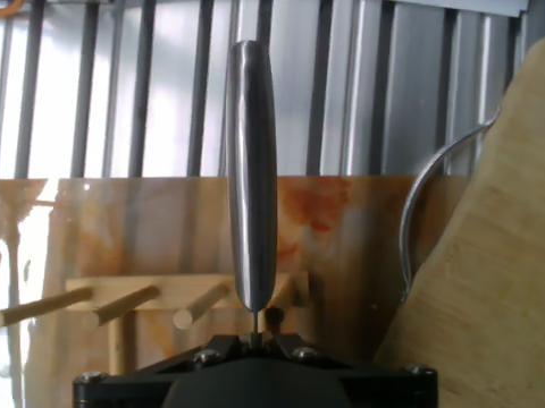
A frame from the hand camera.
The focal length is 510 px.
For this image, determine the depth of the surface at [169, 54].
It's about 34.8 cm away.
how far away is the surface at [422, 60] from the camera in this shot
Roughly 33.2 cm from the viewpoint.
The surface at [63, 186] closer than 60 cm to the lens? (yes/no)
Yes
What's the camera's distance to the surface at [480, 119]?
It's about 32.7 cm away.
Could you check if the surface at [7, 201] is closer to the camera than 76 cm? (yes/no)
Yes
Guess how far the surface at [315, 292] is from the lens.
It's 33.2 cm away.
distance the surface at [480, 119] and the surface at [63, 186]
Roughly 27.9 cm.
